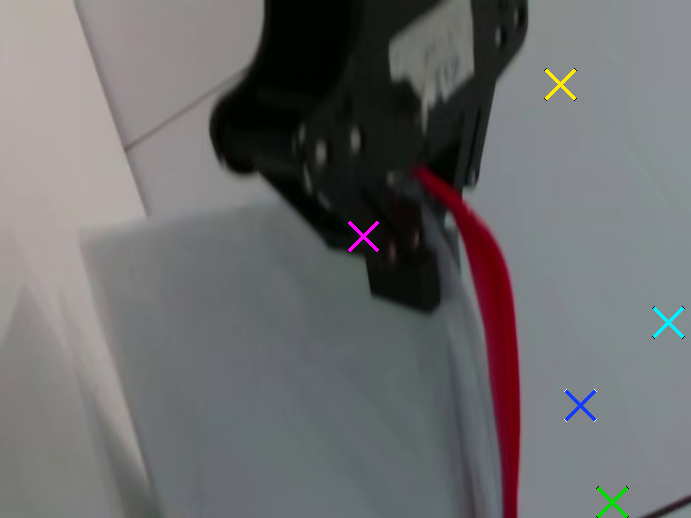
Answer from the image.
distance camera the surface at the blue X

Approx. 359 mm.

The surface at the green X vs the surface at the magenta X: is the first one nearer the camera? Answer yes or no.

No.

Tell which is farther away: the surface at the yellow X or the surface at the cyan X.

The surface at the yellow X.

